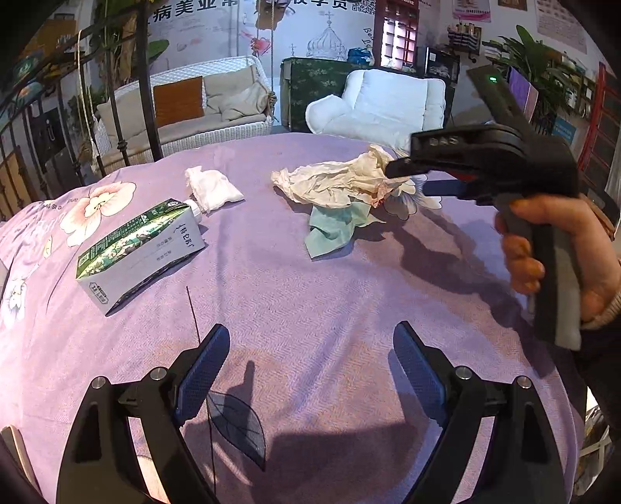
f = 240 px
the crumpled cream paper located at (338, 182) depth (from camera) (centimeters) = 26.4
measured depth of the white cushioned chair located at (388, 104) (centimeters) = 139.5
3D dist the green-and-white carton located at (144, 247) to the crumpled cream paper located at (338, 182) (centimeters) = 21.2
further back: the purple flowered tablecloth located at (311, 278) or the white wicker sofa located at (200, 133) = white wicker sofa
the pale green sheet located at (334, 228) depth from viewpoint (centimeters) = 22.6
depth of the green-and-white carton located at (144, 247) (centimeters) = 15.7
